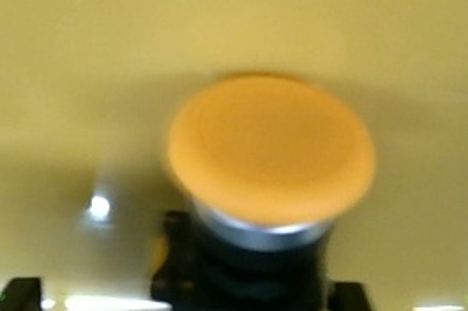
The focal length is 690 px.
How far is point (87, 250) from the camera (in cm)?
17.4
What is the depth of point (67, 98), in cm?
15.1
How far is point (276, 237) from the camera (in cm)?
13.3
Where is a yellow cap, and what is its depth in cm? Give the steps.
Position in the image: (265, 149)
Endpoints: (168, 150), (373, 150)
Apparent span = 373 - 168 = 205 px
Physical span: about 4.1 cm
Depth = focal length * physical span / apparent span = 690 * 4.1 / 205 = 13.8 cm
